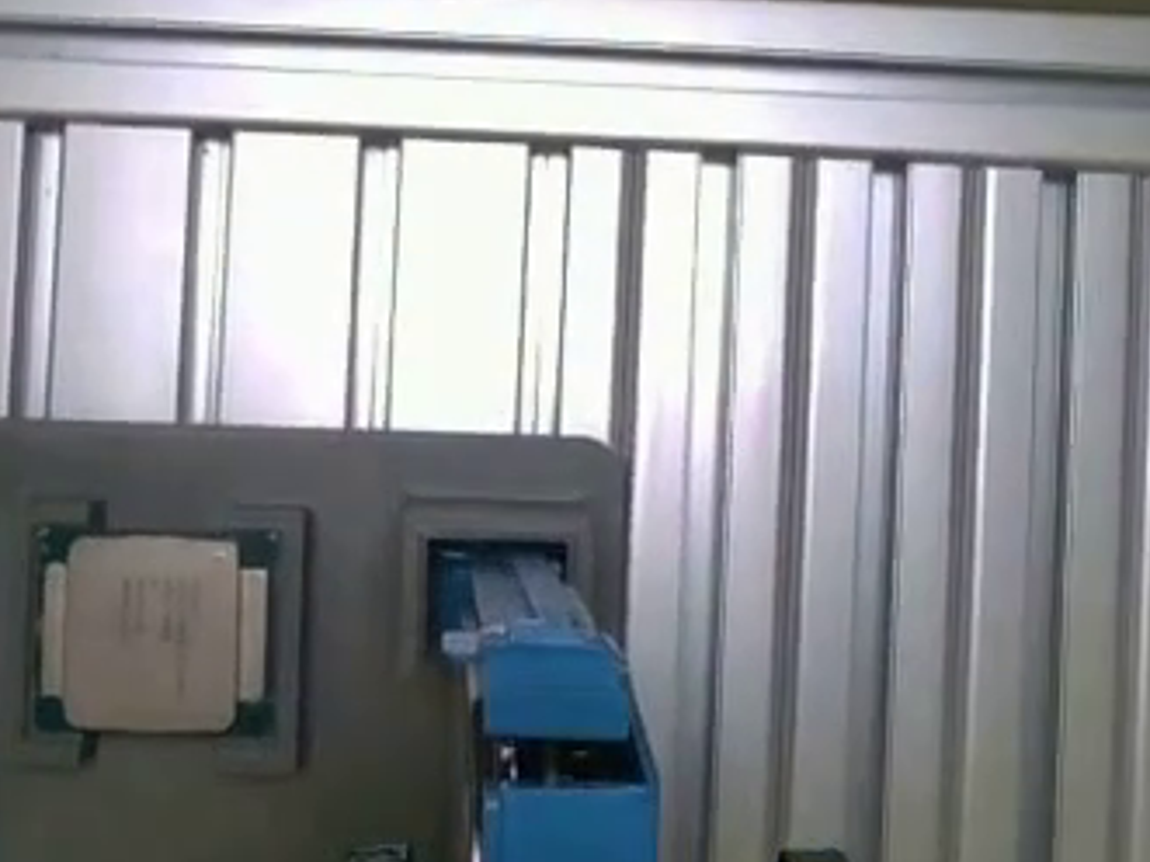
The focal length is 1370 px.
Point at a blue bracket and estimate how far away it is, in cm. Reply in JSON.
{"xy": [571, 787], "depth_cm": 15.5}
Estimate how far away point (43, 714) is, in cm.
29.5
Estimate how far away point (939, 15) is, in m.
0.321
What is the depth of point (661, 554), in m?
0.314
